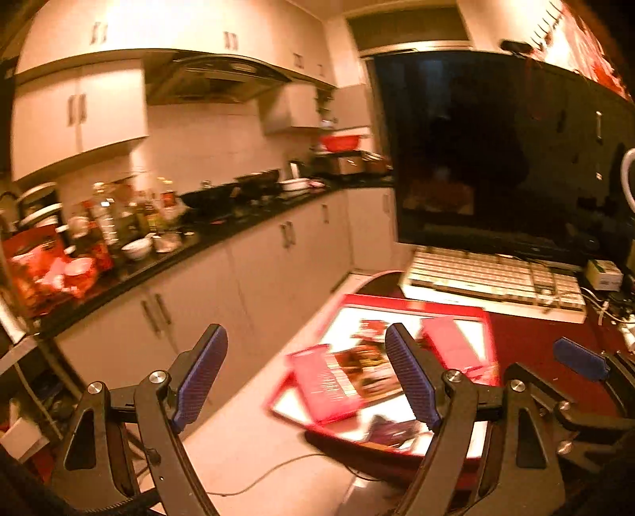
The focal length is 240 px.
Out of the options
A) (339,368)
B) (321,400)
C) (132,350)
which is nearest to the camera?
(321,400)

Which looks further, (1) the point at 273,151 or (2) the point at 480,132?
(1) the point at 273,151

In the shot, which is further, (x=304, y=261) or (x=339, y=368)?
(x=304, y=261)

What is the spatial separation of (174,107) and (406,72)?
1.317 meters

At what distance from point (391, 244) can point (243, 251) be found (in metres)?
1.148

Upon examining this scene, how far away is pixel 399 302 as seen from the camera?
0.393 meters

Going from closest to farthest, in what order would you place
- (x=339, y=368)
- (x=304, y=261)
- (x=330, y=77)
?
(x=339, y=368) → (x=304, y=261) → (x=330, y=77)

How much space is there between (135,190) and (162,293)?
2.122ft

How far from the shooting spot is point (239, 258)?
3.304ft

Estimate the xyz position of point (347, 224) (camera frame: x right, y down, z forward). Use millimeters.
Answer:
(308, -275, 1825)

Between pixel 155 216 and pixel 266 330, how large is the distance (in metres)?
0.763

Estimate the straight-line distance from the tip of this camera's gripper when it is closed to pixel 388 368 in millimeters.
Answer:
185

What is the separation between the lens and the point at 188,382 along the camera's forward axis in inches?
2.77

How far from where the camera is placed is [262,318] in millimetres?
1164

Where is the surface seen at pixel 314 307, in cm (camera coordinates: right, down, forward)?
(5.0, 30.1, 155.9)

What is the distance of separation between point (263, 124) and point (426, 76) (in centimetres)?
157.9

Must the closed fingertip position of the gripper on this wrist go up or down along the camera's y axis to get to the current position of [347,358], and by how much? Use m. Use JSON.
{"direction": "down", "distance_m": 0.084}

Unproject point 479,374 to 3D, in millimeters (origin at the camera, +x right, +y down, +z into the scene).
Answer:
(207, 136, 215)

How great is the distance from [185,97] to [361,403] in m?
1.558

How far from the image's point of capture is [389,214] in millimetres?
1653

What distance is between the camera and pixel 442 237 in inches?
19.40

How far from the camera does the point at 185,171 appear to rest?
123.0 centimetres

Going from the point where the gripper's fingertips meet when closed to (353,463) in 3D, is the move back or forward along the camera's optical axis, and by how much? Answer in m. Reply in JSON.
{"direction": "forward", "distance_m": 0.051}

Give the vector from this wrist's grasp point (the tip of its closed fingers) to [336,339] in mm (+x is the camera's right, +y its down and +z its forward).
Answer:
(47, 86, 232)

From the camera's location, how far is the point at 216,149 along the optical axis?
54.24 inches

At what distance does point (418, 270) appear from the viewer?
46.4 centimetres

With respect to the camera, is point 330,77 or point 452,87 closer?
point 452,87
